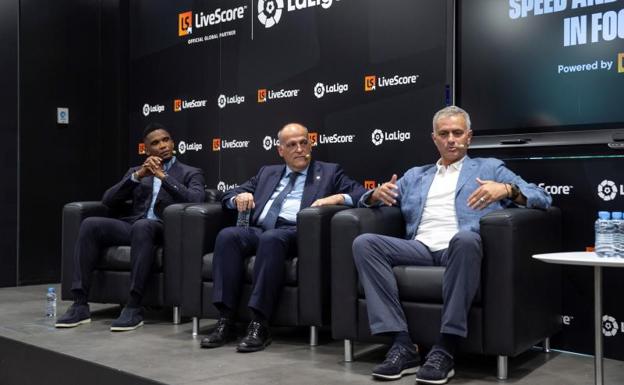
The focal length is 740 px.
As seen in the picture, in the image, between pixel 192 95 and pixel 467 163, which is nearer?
pixel 467 163

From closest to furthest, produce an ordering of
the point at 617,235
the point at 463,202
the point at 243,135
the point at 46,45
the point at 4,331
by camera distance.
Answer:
the point at 617,235 < the point at 463,202 < the point at 4,331 < the point at 243,135 < the point at 46,45

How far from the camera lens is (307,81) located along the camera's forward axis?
482 cm

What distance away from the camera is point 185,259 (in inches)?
158

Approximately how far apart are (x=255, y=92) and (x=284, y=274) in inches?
74.5

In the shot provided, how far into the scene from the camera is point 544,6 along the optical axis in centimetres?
349

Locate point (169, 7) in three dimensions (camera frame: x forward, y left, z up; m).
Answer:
(5.99, 1.15, 1.49)

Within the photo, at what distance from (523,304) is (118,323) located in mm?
2264

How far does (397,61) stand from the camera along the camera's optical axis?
14.0ft

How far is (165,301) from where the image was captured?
4.28m

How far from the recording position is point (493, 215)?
2.98 metres

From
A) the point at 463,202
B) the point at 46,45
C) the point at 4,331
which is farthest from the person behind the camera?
the point at 46,45

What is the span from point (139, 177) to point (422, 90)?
5.90 ft

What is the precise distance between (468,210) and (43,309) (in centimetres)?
306

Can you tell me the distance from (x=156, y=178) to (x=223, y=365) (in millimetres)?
1819

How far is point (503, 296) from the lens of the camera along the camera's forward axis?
9.56ft

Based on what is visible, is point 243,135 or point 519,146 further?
point 243,135

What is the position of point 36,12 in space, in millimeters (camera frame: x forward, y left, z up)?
(6180, 2293, 1498)

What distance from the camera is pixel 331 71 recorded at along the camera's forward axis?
15.3ft

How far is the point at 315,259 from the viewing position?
3.54 metres

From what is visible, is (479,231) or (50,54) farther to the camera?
(50,54)

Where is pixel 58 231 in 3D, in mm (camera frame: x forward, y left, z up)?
(6301, 2152, -331)

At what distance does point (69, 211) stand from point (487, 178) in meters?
2.66
